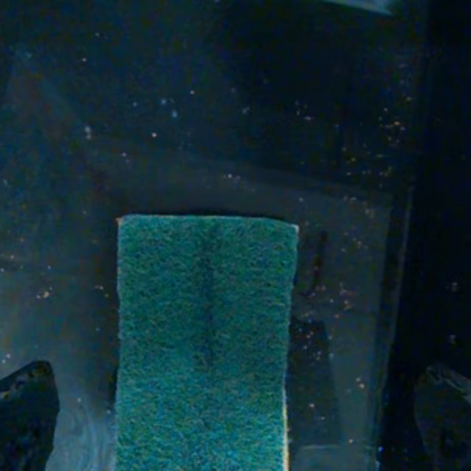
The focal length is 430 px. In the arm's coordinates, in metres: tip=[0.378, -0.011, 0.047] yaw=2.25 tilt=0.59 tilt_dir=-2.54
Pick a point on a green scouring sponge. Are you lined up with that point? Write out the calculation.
Green scouring sponge: at (206, 267)
Going straight down, the gripper lands at: (227, 359)
Error right in the image ~ -0.007 m
Error up in the image ~ 0.028 m
Image right, in the arm's axes = (cos(yaw), sin(yaw)) = (cos(2.25), sin(2.25)) = (-0.628, 0.778)
Image up, in the arm's axes = (-sin(yaw), cos(yaw)) = (-0.778, -0.628)
Move = error right * image right + error up * image up = -0.007 * (-0.628, 0.778) + 0.028 * (-0.778, -0.628) = (-0.017, -0.023) m
Target = tip + move = (0.378, -0.011) + (-0.017, -0.023) = (0.361, -0.034) m
Length of the move = sqrt((-0.017)**2 + (-0.023)**2) = 0.029 m
Lined up (within 0.02 m)? 0.029 >= 0.02, so no
